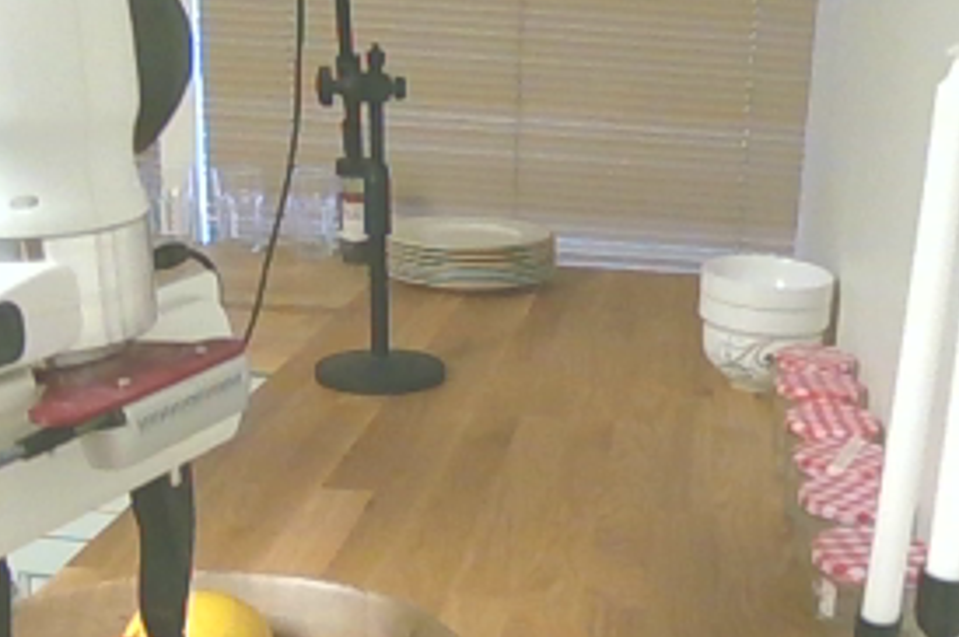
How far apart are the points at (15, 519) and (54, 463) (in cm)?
2.7
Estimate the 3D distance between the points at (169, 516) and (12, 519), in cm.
10.0
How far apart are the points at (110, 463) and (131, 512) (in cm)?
5.5
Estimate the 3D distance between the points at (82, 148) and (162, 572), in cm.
21.2
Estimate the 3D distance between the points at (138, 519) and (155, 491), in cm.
2.0
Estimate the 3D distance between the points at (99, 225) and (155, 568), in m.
0.18
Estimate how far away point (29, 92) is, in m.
0.49
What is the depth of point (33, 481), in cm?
54.4
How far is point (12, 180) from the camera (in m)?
0.50
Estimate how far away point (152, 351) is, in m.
0.59
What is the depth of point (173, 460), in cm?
61.8
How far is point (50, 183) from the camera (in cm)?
50.5
